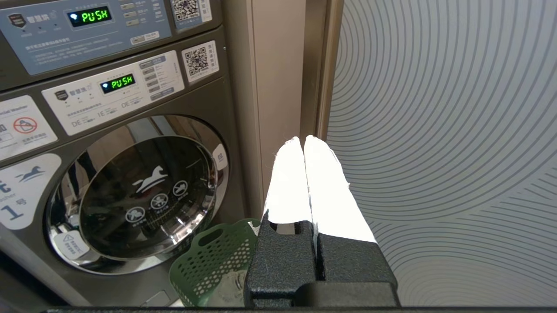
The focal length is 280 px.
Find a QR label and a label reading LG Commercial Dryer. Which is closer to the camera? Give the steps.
QR label: pixel (200, 55), depth ≈ 72.5 cm
Label reading LG Commercial Dryer: pixel (88, 101), depth ≈ 58.0 cm
Comparison: 58.0 < 72.5
Closer to the camera: label reading LG Commercial Dryer
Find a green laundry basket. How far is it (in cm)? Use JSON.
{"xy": [219, 254], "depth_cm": 109.0}
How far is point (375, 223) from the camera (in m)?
0.670
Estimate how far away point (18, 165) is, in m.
0.552
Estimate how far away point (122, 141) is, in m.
0.682
